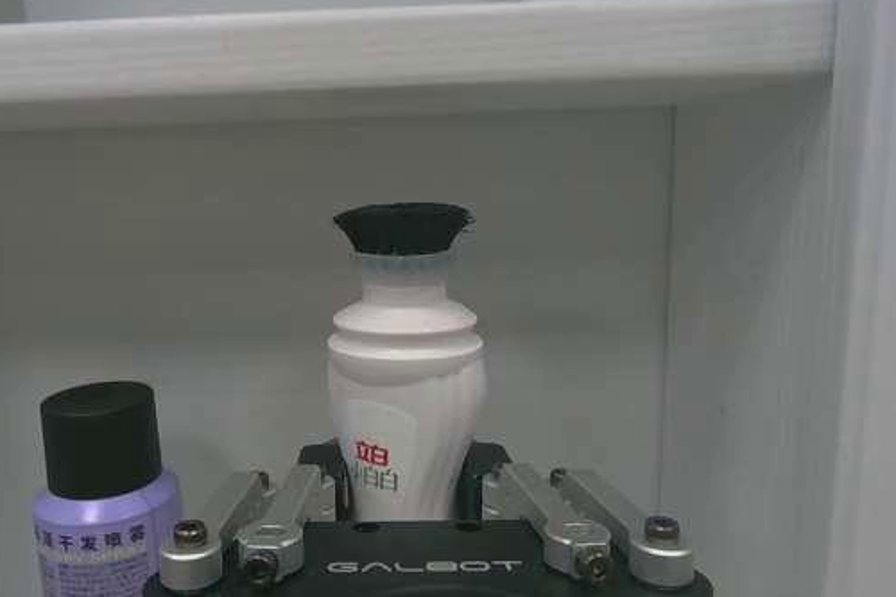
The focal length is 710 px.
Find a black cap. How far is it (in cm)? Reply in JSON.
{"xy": [101, 431], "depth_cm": 21.3}
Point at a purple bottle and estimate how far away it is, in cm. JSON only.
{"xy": [108, 508], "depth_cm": 21.3}
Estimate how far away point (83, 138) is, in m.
0.264
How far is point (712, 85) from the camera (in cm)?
18.4
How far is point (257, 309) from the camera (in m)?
0.275
